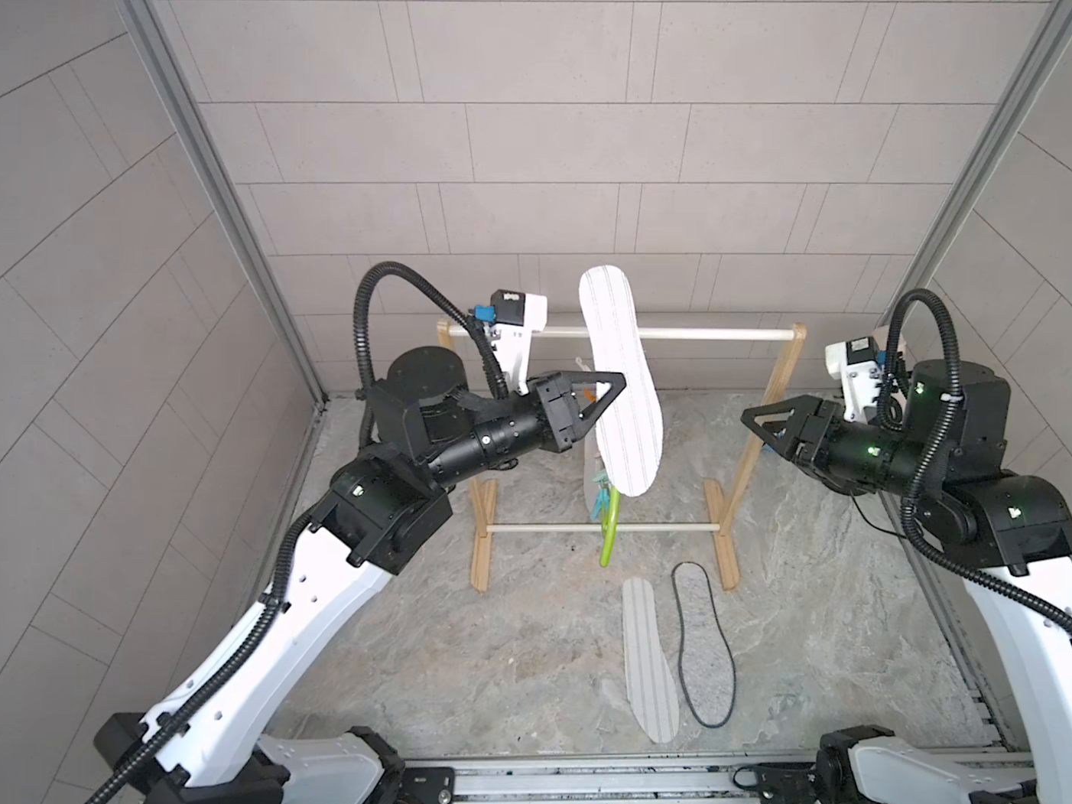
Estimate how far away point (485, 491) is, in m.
1.048
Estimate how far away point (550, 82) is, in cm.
80.7
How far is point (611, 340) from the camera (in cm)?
53.5
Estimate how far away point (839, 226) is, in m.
0.977
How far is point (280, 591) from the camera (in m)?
0.405
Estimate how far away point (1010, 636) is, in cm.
42.0
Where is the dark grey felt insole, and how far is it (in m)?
(708, 663), 0.853 m
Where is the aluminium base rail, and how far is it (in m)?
(636, 801), 0.745 m
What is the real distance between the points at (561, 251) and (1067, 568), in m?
0.831
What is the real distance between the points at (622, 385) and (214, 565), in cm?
76.1
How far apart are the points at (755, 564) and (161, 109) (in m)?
1.142
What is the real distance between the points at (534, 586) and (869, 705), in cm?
52.9
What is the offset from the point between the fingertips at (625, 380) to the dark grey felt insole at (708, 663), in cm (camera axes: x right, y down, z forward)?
16.0, 39.6, 31.5
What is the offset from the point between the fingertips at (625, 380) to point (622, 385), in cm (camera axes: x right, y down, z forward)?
-0.3, 0.5, -0.5
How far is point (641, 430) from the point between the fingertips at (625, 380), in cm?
5.2
